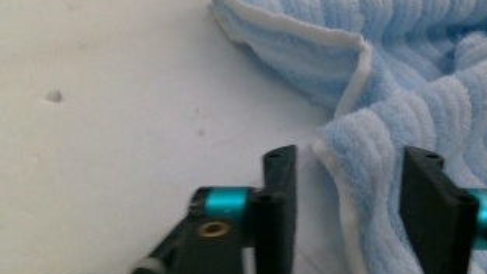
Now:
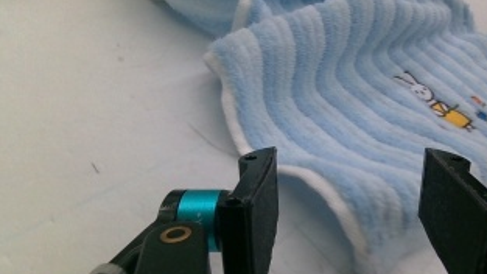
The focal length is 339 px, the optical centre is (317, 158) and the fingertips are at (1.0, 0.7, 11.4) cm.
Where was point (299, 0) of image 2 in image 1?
[404, 40]
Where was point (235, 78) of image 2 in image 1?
[362, 192]
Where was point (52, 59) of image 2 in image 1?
[122, 135]
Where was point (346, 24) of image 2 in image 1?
out of view
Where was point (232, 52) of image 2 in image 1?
[357, 150]
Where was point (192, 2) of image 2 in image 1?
[289, 56]
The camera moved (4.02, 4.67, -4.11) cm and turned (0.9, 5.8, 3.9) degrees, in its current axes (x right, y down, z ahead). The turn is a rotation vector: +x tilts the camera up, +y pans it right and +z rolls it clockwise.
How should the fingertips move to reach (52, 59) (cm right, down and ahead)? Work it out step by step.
In image 1: (122, 135)
Lens distortion: small
Corrected for the turn = (122, 135) rotated by (-0.9, -5.8, -3.9) degrees = (72, 154)
Disparity in y = 154 - 59 = 95 px
Pixels from centre = 154 - 158 = -4 px
Depth = (focal length · move down - pixels from centre · move ahead) / disparity = (339 · 4.67 - (-4) · (-4.11)) / 95 = (1583.13 - 16.44) / 95 = 1566.69 / 95 = 16.5 cm
Right of the camera ≈ -13.1 cm
Down from the camera ≈ -4.8 cm
From the fingertips = (right, down, depth) - fingertips = (-13.1, -4.8, 16.5) - (1.0, 0.7, 11.4) = (-14.1, -5.5, 5.1) cm
Between the fingers? no
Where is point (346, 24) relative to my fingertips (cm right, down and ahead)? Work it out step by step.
In image 1: out of view, so can't triangulate
Depth by eye ≈ 19.7 cm
Right of the camera = (x - centre x) · depth / focal length = (346 - 317) · 19.7 / 339 = 1.7 cm
Down from the camera = (y - centre y) · depth / focal length = (24 - 158) · 19.7 / 339 = -7.8 cm
From the fingertips = (right, down, depth) - fingertips = (1.7, -7.8, 19.7) - (1.0, 0.7, 11.4) = (0.7, -8.5, 8.3) cm
Between the fingers? no
